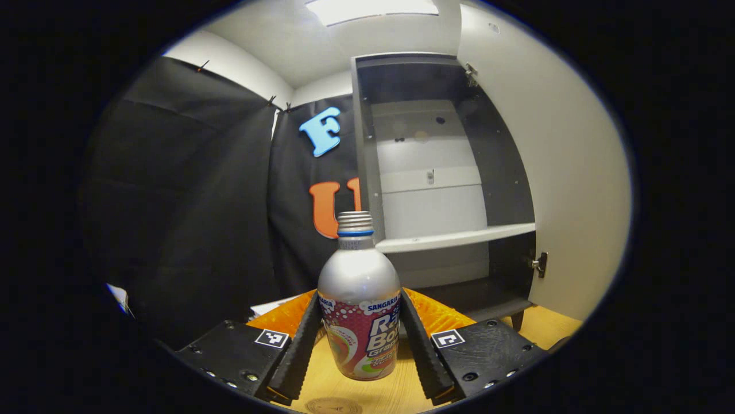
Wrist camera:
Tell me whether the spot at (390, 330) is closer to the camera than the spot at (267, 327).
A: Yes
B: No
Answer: B
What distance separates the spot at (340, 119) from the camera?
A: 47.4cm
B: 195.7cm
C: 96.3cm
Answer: C
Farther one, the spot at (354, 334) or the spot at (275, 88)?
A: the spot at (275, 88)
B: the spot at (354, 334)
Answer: A
